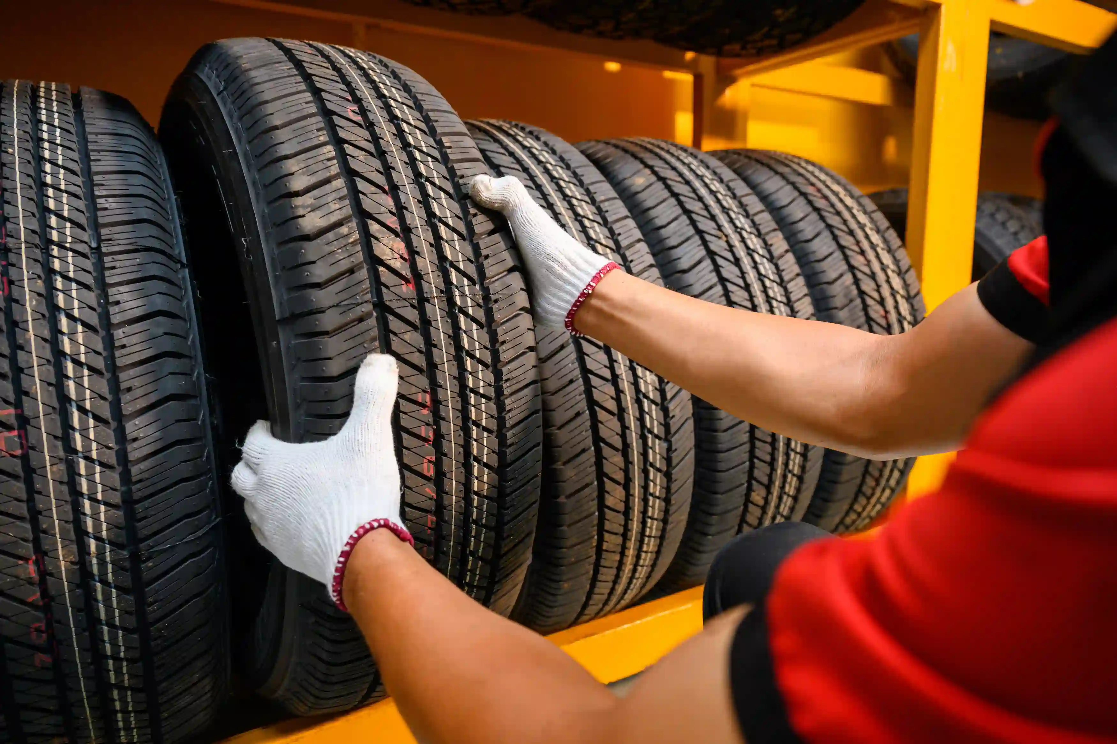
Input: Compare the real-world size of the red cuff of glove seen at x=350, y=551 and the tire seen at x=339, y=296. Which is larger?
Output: tire
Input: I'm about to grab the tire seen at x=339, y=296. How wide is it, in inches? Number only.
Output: 10.6
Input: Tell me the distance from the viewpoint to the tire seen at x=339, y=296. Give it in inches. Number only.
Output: 25.4
